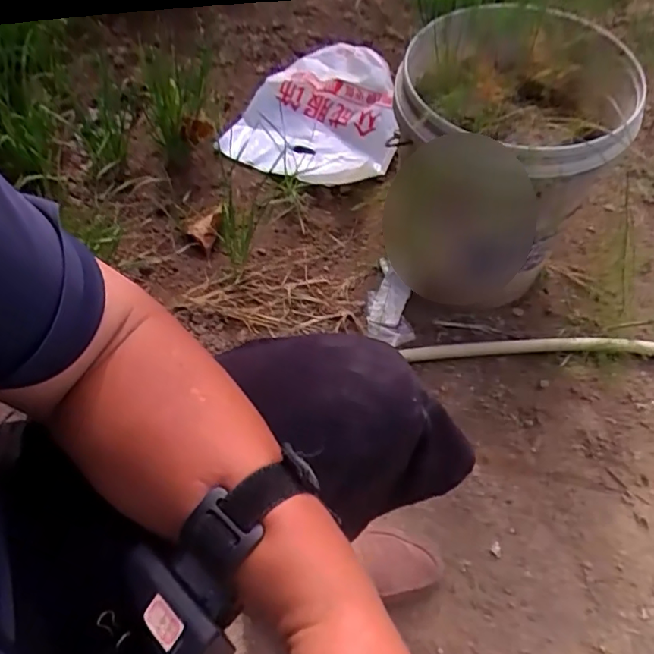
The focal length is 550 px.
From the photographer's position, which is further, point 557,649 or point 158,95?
point 158,95

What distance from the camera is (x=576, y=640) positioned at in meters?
0.701

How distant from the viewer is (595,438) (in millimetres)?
820

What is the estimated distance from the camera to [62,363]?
11.44 inches

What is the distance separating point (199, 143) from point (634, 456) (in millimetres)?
979

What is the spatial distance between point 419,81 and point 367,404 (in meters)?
0.713

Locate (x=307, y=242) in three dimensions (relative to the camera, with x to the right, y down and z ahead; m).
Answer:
(-0.037, -0.161, 1.052)

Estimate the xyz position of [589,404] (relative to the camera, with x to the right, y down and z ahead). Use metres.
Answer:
(0.403, 0.118, 0.849)

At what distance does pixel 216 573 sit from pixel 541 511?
62.1cm

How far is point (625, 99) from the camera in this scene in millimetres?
706

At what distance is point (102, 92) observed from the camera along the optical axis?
1092 mm

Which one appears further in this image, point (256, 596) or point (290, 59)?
point (290, 59)

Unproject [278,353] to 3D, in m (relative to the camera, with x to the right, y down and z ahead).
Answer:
(-0.033, 0.019, 0.382)

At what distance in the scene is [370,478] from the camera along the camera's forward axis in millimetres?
383

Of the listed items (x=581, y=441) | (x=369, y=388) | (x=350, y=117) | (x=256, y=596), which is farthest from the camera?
(x=350, y=117)

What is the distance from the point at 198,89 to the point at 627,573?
3.864 ft

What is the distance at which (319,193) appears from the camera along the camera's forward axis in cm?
111.6

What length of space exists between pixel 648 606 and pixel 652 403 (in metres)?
0.289

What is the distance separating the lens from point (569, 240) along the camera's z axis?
3.300 ft

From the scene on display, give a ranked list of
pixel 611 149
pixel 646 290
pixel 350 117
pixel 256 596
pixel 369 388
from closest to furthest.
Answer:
pixel 256 596 < pixel 369 388 < pixel 611 149 < pixel 646 290 < pixel 350 117

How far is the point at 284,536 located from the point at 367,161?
3.182ft

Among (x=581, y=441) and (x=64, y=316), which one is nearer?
(x=64, y=316)

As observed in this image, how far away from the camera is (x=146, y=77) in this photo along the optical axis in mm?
1116
